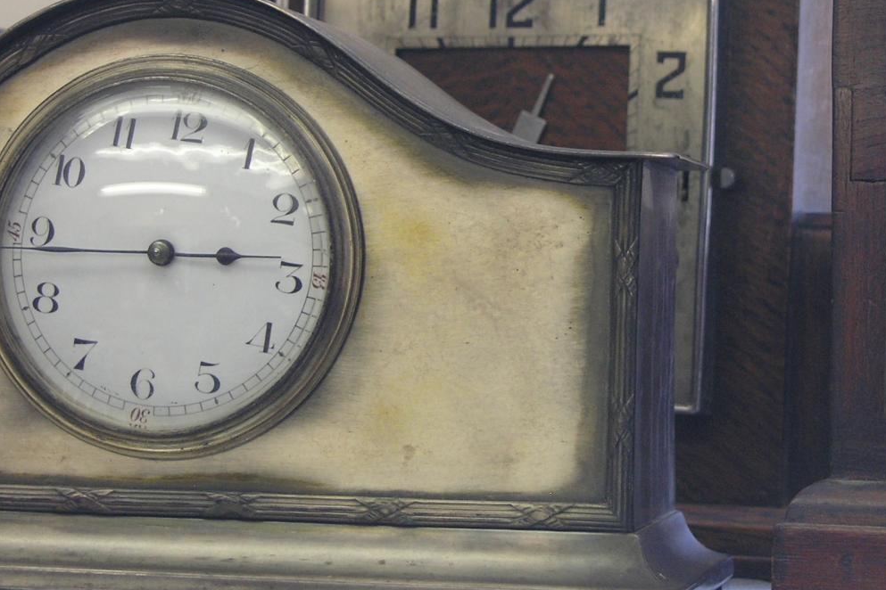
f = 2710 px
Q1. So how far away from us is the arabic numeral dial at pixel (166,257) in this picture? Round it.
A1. approximately 30 in

